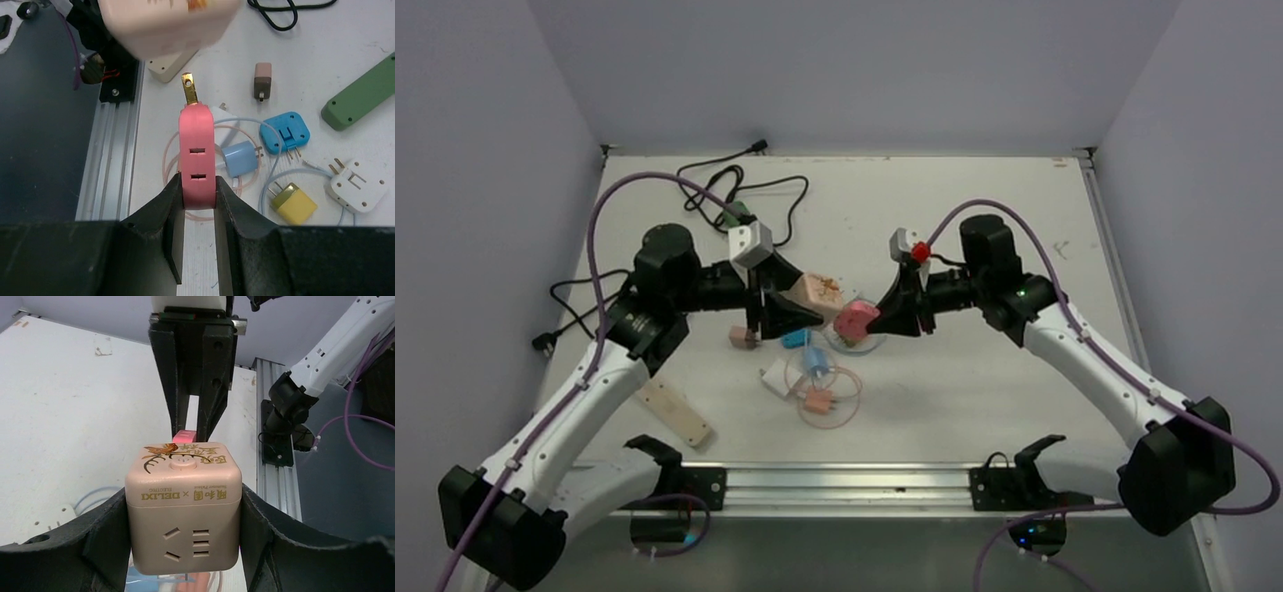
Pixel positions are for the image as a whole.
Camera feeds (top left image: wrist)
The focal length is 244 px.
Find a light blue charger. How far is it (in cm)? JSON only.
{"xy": [240, 157], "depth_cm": 33.3}
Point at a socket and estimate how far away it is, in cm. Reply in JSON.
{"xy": [166, 25], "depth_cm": 9.3}
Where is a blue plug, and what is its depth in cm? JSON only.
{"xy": [284, 132], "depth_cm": 36.1}
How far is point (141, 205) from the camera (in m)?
0.376
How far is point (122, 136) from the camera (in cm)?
43.0
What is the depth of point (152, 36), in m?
0.096
